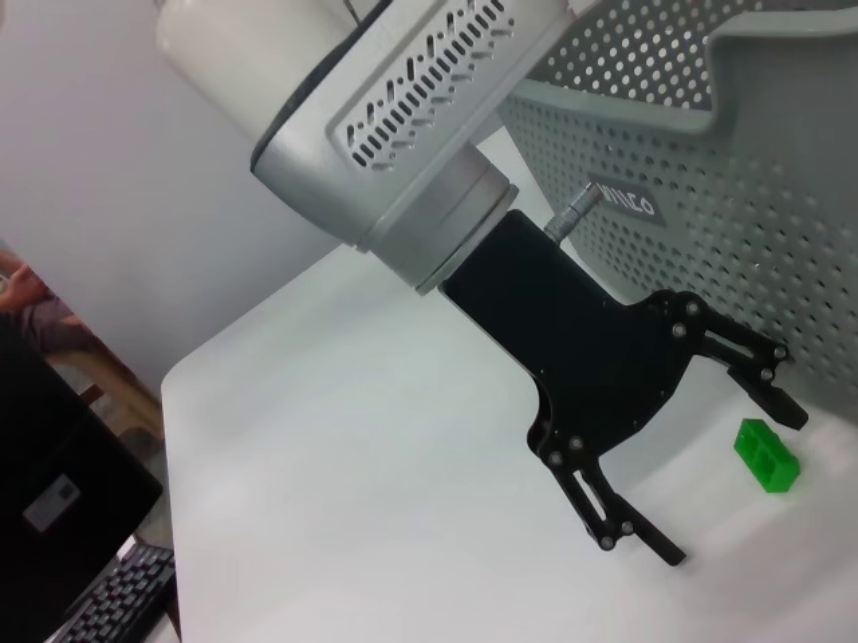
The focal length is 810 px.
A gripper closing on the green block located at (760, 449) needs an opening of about 2 centimetres.
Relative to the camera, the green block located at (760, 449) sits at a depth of 34 centimetres.
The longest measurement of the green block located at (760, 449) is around 3 centimetres.
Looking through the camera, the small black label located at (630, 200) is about 37 centimetres away.
